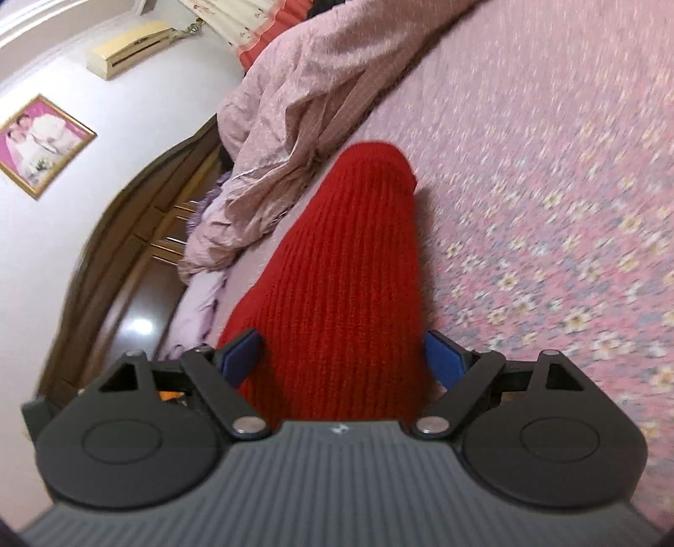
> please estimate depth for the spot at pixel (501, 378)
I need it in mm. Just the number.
80
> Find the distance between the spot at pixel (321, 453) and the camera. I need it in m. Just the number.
0.048
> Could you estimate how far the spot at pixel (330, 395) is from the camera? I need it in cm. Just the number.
12.0
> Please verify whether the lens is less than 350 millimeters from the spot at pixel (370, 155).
Yes
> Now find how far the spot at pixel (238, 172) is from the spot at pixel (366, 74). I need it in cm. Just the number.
38.7
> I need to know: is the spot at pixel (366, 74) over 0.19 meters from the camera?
Yes
